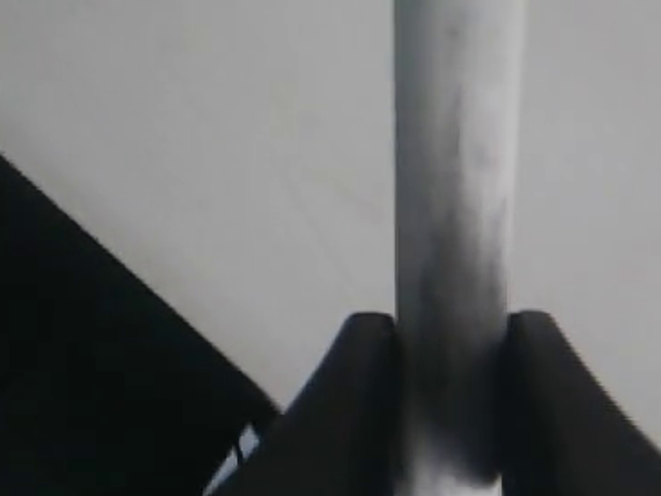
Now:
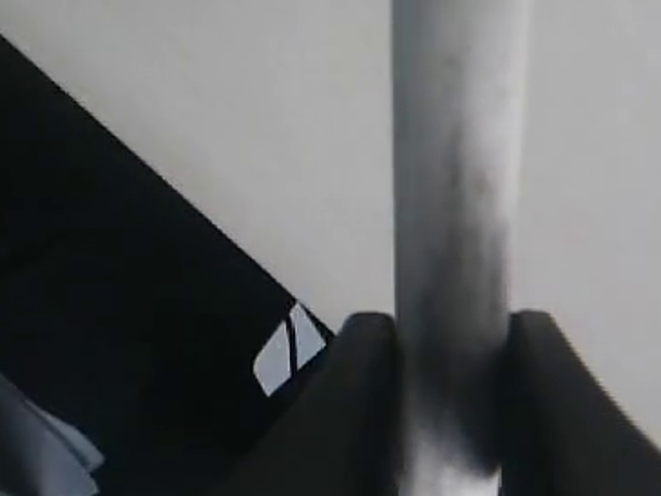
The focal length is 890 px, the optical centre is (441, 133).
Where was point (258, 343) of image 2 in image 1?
[211, 470]
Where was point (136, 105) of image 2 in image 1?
[125, 224]
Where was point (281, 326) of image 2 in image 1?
[231, 454]
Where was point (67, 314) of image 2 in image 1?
[31, 444]
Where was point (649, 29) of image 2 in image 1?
[540, 140]
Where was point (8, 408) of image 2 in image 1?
out of view
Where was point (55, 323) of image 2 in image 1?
[18, 454]
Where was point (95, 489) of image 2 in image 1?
out of view
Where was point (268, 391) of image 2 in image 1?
out of view
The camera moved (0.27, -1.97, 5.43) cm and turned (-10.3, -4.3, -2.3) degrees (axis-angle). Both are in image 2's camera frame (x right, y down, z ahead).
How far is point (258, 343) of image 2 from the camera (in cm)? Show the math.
Match in image 1: (211, 470)
Lens distortion: small
Without the rotation = (211, 470) rotated by (10.3, 4.3, 2.3) degrees = (281, 286)
Shift in y = 286 - 343 = -57 px
Pixels from centre = 286 - 133 = 153 px
Depth = (focal length * move down - pixels from centre * move ahead) / shift = (890 * (-1.97) - 153 * 5.43) / (-57) = (-1753.3 - 830.79) / (-57) = -2584.09 / (-57) = 45.3 cm
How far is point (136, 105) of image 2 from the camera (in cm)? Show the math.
Match in image 1: (125, 224)
Lens distortion: small
Without the rotation = (125, 224) rotated by (10.3, 4.3, 2.3) degrees = (199, 52)
Shift in x = 199 - 136 = 63 px
Pixels from centre = 199 - 441 = -242 px
Depth = (focal length * move right - pixels from centre * move ahead) / shift = (890 * 0.27 - (-242) * 5.43) / 63 = (240.3 - (-1314.06)) / 63 = 1554.36 / 63 = 24.7 cm
